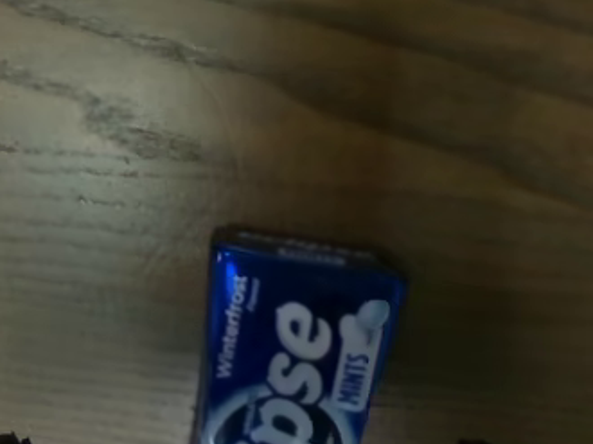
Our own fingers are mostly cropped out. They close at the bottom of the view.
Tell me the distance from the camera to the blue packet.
11.4 centimetres
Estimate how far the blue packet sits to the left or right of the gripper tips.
0.9 centimetres right
